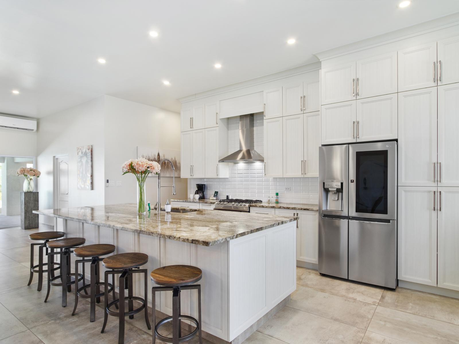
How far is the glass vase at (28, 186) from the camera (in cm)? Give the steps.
Edge pixels: (26, 178), (26, 192)
True size ≈ 34.5 cm
Apparent size = 192 − 178 = 14 px
Focal length ≈ 270 px
Depth = focal length × true size / apparent size = 270 × 34.5 / 14 = 665.4 cm
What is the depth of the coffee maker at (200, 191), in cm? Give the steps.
Edge pixels: (199, 183), (199, 199)
True size ≈ 33.1 cm
Apparent size = 199 − 183 = 16 px
Depth = focal length × true size / apparent size = 270 × 33.1 / 16 = 558.6 cm
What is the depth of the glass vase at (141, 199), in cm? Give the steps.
Edge pixels: (141, 182), (141, 214)
True size ≈ 36.9 cm
Apparent size = 214 − 182 = 32 px
Depth = focal length × true size / apparent size = 270 × 36.9 / 32 = 311.3 cm
